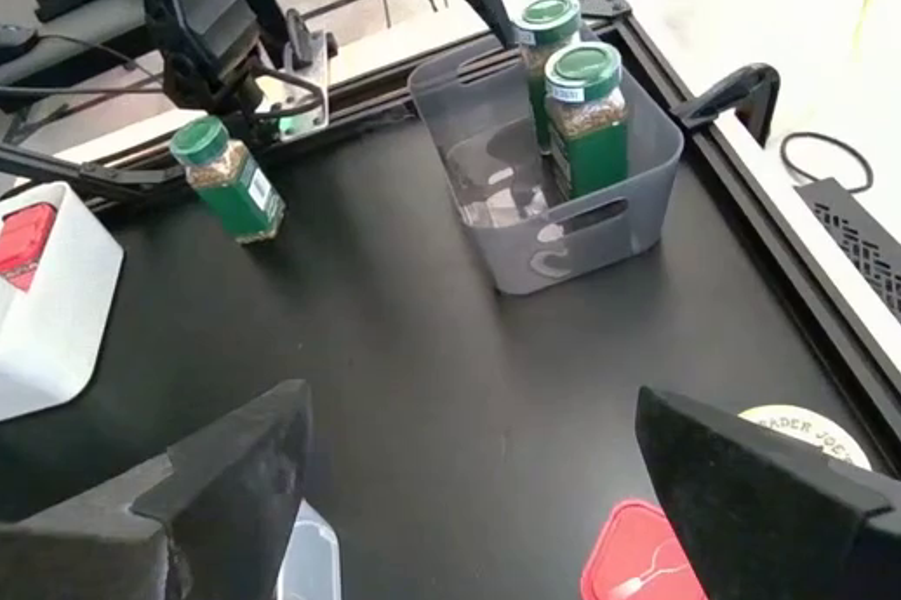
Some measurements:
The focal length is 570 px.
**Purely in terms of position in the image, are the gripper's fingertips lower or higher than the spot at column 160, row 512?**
higher

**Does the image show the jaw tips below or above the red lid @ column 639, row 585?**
above

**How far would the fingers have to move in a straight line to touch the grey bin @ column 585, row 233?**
roughly 27 centimetres

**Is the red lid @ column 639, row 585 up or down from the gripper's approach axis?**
down

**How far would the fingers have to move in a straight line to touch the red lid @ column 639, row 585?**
roughly 15 centimetres

